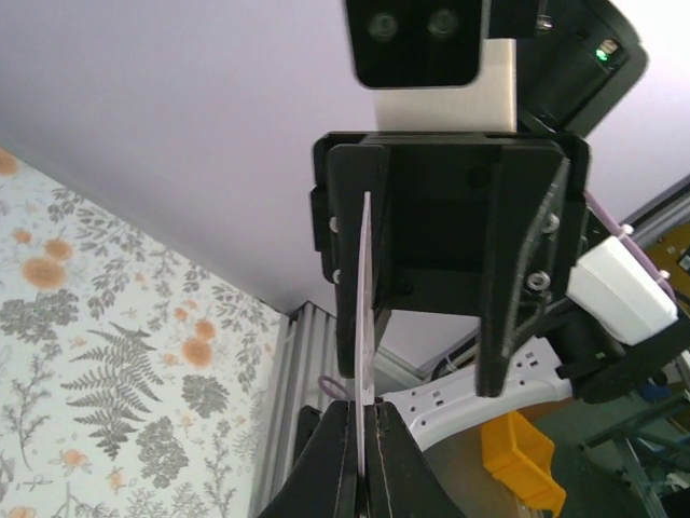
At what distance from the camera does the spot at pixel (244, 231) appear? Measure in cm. Maybe 73.8 cm.
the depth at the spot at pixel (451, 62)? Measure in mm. 147 mm, roughly.
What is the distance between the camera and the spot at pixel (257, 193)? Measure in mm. That's 700 mm.
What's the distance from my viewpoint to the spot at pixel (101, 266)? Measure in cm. The camera is 58.5 cm from the spot at pixel (101, 266).
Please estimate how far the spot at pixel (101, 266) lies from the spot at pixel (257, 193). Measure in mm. ~232 mm
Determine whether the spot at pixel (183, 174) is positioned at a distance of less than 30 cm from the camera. no
